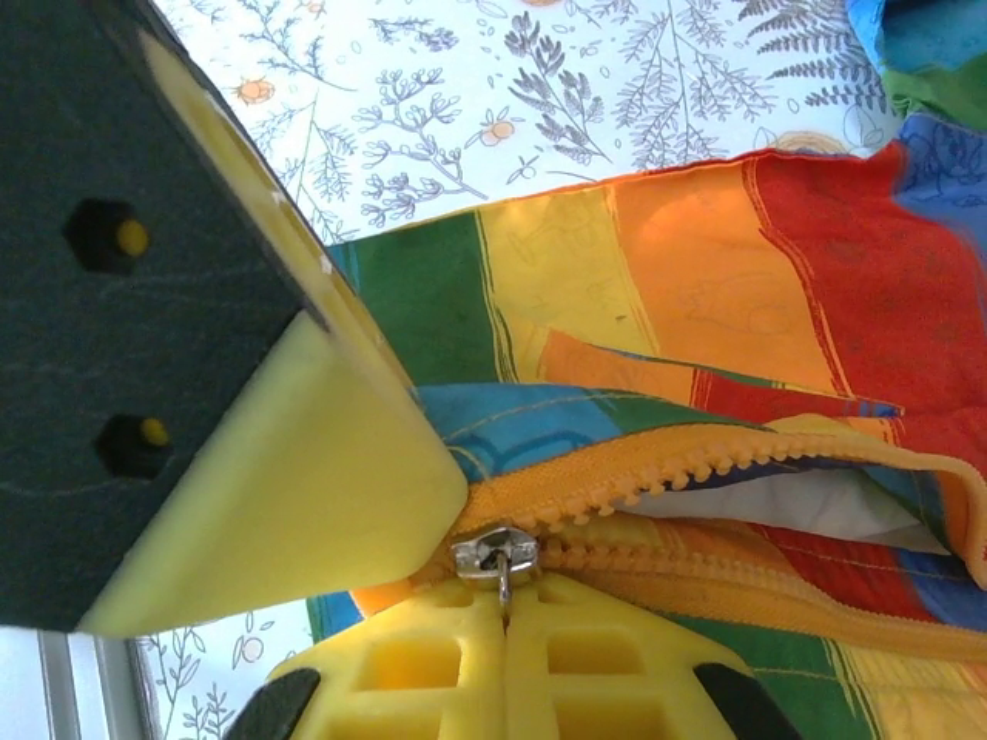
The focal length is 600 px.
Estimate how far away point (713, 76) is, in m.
0.291
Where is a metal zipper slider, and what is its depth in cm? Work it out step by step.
Pixel: (498, 555)
Opposite edges: (481, 585), (534, 539)
Size in the image = √((534 − 481)² + (585 − 539)²) = 70 px
Physical size ≈ 1.0 cm
Depth = focal length × physical size / size in the image = 600 × 1.0 / 70 = 8.6 cm
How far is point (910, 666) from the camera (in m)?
0.161
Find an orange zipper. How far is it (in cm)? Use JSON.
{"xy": [549, 500], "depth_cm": 9.3}
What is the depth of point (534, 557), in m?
0.088
